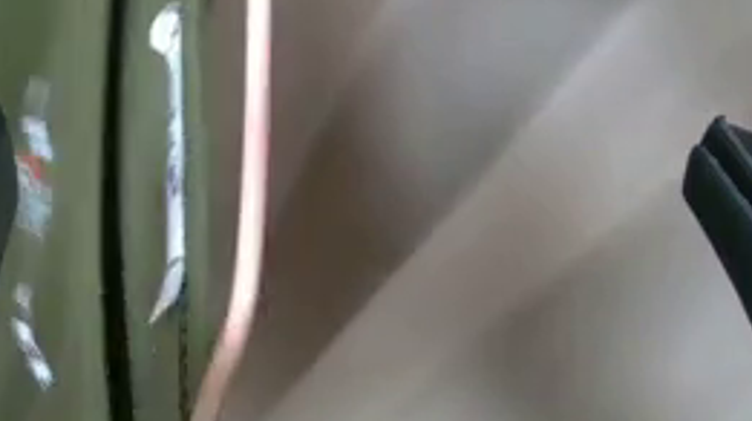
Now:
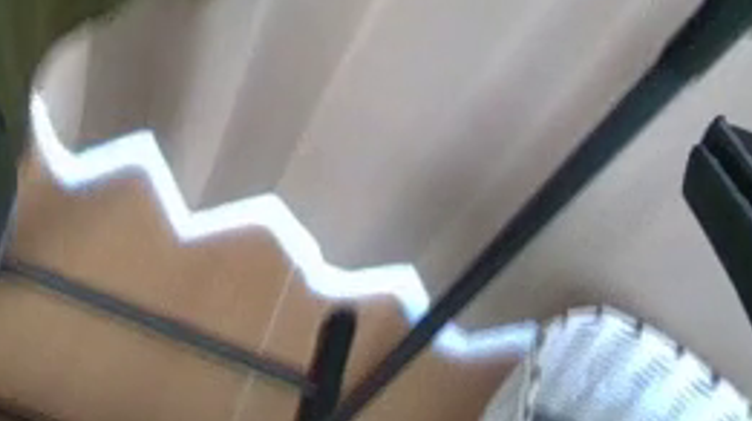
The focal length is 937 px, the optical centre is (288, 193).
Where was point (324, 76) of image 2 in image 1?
out of view
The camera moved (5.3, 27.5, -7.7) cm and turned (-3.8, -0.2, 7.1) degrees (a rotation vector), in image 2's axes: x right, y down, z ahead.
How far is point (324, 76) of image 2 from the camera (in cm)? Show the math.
Match in image 1: out of view, so can't triangulate
Depth ≈ 98.2 cm
